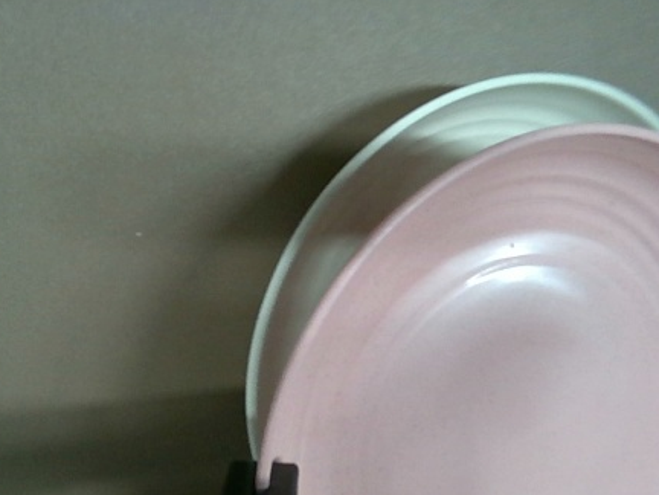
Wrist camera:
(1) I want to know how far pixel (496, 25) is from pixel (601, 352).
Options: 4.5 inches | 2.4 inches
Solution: 4.5 inches
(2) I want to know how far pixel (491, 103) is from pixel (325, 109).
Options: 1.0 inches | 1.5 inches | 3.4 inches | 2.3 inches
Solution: 2.3 inches
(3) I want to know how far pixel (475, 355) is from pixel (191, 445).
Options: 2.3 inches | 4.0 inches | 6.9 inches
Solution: 4.0 inches
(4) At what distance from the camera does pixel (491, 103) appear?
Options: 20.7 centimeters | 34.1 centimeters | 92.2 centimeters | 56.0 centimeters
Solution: 20.7 centimeters
